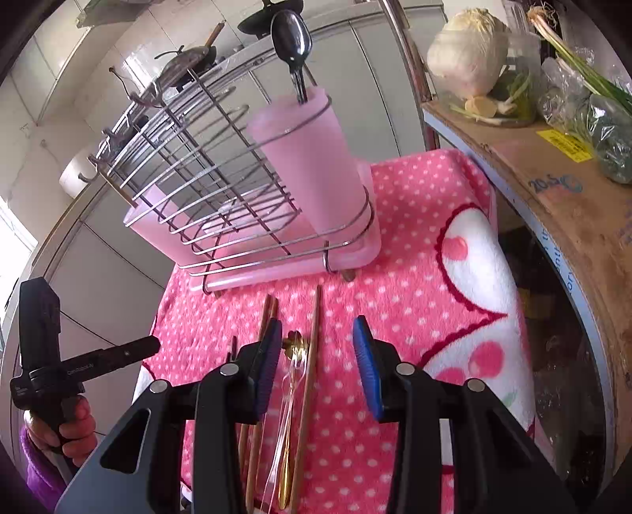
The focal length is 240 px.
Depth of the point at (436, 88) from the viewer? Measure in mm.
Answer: 292
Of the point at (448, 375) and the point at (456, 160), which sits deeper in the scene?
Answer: point at (456, 160)
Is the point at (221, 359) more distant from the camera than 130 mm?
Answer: yep
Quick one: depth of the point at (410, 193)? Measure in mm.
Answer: 270
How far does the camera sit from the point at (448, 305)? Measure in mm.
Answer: 185
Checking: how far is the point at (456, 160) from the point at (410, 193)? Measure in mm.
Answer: 90
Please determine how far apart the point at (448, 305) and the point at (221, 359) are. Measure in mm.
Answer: 250
